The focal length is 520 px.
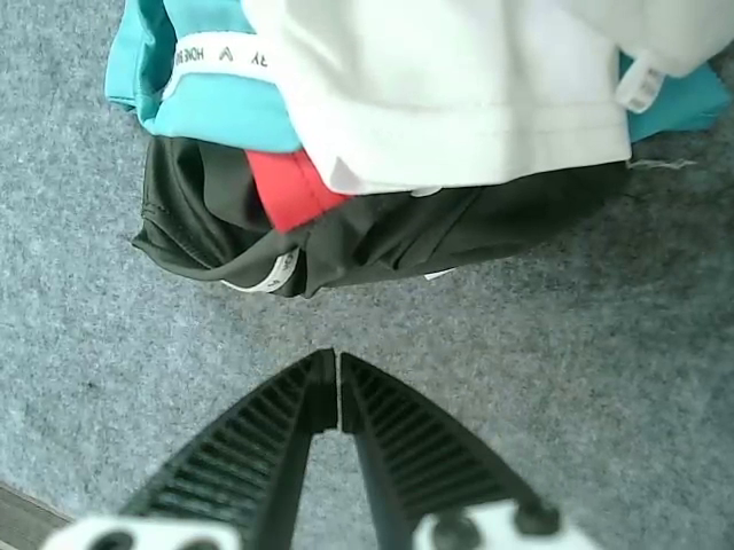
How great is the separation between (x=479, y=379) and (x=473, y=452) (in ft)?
0.423

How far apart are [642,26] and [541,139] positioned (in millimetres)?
31

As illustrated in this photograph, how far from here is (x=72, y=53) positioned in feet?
0.859

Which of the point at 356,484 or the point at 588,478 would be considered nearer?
the point at 588,478

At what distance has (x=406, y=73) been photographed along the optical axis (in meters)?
0.107

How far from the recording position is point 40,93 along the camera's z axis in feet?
0.881

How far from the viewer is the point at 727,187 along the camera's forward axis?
0.621 feet

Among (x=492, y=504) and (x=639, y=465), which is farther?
(x=639, y=465)

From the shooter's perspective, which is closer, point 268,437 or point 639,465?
point 268,437

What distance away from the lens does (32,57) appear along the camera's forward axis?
26.9 centimetres

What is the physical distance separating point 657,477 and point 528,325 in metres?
0.075

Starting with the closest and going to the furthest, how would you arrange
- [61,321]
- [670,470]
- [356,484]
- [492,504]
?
[492,504], [670,470], [356,484], [61,321]

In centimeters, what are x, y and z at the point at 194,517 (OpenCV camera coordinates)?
(-2.6, 3.6, 7.8)

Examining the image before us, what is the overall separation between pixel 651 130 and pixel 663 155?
0.119 feet

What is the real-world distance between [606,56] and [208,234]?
16.3 centimetres

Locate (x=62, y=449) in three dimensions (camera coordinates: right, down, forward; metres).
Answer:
(-0.163, 0.093, 0.279)

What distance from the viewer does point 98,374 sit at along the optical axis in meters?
0.270

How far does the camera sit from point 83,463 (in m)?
0.276

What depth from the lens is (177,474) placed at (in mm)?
87

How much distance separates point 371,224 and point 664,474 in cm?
16.0

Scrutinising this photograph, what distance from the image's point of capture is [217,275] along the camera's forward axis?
6.64 inches

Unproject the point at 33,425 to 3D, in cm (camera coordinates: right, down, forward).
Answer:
(-18.1, 8.1, 28.4)

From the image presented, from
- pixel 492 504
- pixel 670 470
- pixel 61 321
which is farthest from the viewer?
pixel 61 321
